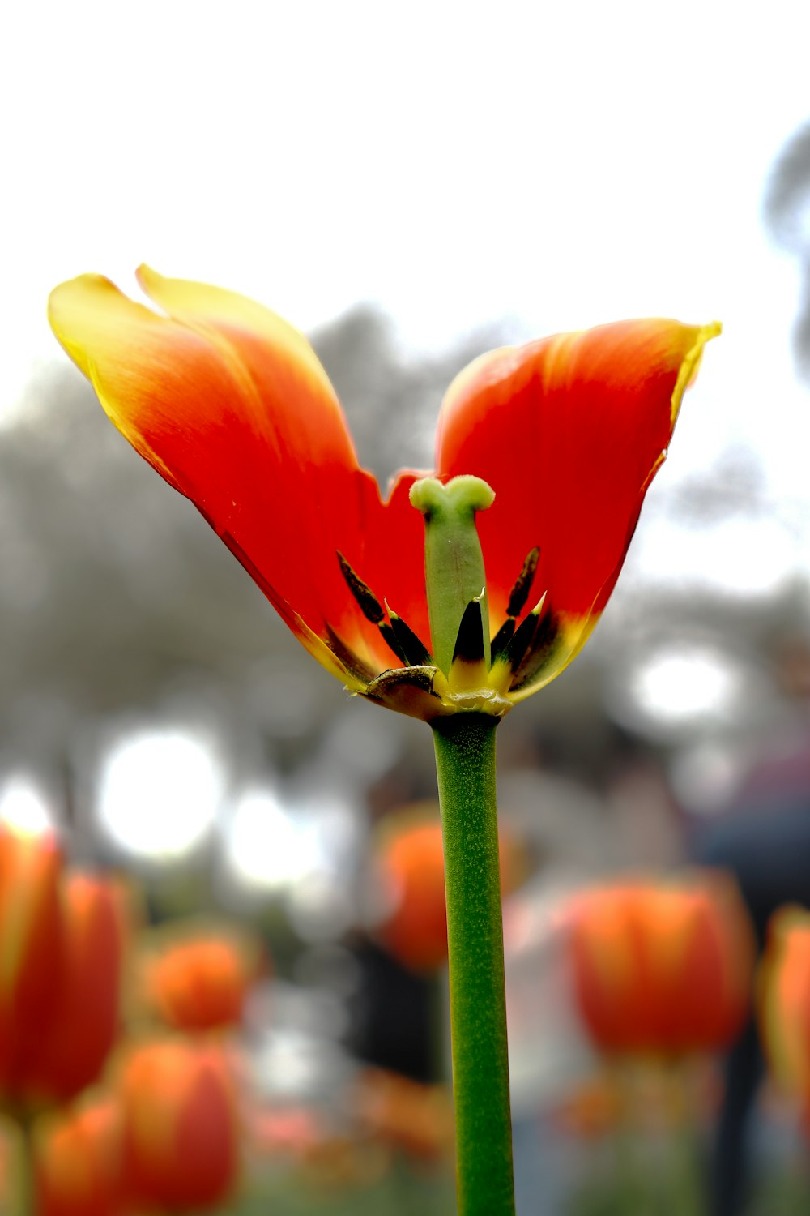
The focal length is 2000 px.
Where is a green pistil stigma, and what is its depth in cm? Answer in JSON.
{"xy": [452, 558], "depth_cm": 27.4}
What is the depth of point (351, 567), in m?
0.281
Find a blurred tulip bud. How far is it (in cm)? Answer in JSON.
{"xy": [84, 987], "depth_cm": 49.9}
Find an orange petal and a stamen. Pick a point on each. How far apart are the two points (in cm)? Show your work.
Orange petal: at (235, 435), depth ≈ 27.2 cm
Stamen: at (522, 637), depth ≈ 28.0 cm
Gap across the image ≈ 4.8 cm
Depth gap = 28.0 − 27.2 = 0.8 cm
Total distance = √(gap across the image² + depth gap²) = √(4.8² + 0.8²) = 4.9 cm
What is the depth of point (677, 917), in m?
0.731
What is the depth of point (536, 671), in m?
0.280
